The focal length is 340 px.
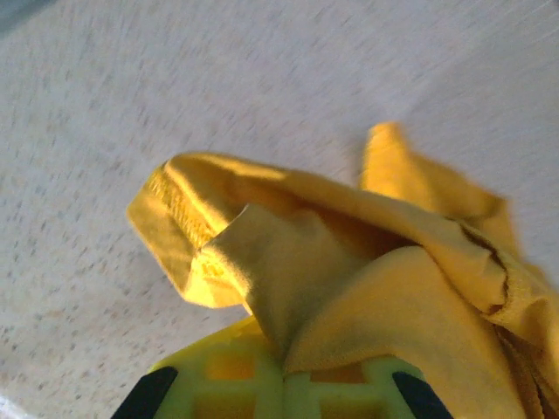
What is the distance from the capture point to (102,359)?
0.634ft

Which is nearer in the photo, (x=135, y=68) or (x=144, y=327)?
(x=144, y=327)

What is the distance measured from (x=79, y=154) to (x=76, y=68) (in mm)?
56

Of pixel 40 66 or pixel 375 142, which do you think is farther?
pixel 375 142

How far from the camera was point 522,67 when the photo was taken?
356 mm

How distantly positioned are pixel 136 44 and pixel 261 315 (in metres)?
0.219

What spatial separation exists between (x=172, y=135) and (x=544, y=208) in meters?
0.356

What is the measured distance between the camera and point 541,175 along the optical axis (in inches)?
13.41

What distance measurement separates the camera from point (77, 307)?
193mm

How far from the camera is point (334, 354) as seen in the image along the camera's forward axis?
7.0 cm

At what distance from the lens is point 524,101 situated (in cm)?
34.8

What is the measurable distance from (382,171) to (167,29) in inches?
7.32

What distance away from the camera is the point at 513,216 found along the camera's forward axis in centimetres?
31.9

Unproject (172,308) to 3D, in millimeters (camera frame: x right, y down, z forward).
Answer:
(-66, 62, 209)

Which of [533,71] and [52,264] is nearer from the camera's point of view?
[52,264]

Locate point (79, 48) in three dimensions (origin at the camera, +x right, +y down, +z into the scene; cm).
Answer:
(-12.7, -10.2, 21.4)

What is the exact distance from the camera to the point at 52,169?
0.199 meters
